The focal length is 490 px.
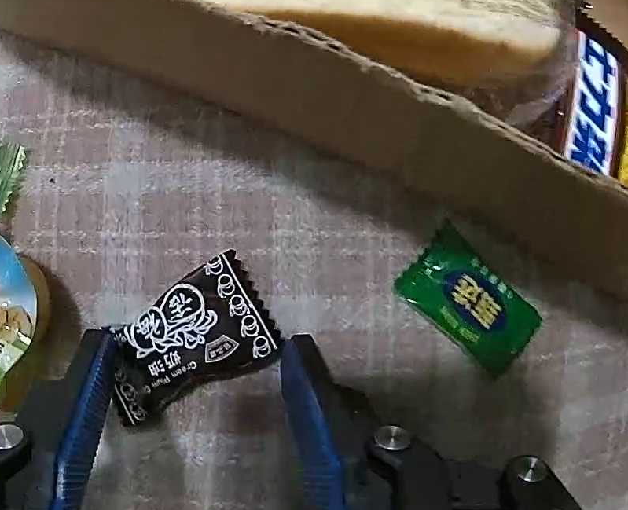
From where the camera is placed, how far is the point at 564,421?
119mm

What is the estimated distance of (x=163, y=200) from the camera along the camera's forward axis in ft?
0.375

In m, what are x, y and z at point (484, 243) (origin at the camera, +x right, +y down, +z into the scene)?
(0.046, -0.002, 0.123)

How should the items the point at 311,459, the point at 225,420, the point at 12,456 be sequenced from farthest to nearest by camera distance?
the point at 225,420
the point at 311,459
the point at 12,456

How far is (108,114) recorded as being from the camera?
115 millimetres

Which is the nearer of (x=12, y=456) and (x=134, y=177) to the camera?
(x=12, y=456)

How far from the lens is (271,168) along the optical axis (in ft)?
0.388

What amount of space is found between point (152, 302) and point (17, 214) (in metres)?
0.044

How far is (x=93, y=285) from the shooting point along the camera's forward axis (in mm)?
110

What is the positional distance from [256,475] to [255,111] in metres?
0.088

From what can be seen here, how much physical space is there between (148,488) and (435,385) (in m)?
0.074

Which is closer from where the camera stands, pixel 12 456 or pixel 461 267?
pixel 12 456

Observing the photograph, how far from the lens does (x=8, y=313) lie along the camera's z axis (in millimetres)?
97

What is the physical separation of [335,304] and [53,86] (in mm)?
96

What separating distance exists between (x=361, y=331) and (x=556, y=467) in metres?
0.074

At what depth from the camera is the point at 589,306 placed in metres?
0.124

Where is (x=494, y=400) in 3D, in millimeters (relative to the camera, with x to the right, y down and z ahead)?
(49, 38, 118)

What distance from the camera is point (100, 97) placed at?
0.379 feet

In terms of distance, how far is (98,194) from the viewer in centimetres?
11.2

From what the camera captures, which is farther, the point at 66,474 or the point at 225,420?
the point at 225,420

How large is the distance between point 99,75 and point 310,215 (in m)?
0.069

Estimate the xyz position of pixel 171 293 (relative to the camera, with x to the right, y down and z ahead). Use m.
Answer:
(-0.033, 0.009, 0.111)

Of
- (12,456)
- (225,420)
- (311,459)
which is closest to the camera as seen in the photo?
(12,456)
